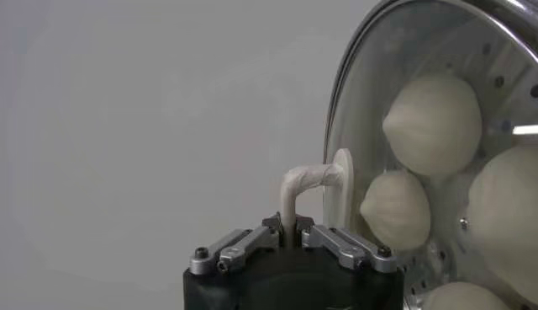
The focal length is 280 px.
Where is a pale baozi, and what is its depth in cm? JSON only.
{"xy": [395, 206], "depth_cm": 24.7}
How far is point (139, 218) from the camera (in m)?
0.462
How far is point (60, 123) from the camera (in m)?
0.436
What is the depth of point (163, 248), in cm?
47.1
